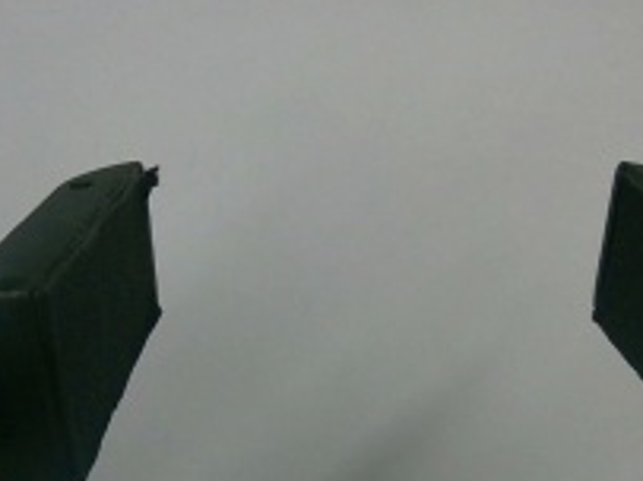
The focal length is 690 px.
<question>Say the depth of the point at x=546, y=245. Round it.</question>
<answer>0.18 meters.</answer>
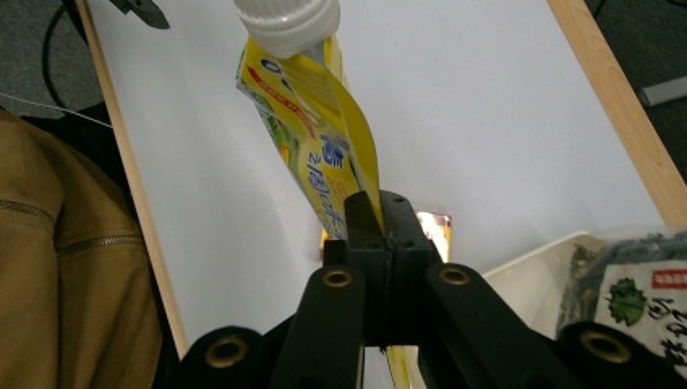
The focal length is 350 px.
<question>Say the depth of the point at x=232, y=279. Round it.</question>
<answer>0.32 meters.</answer>
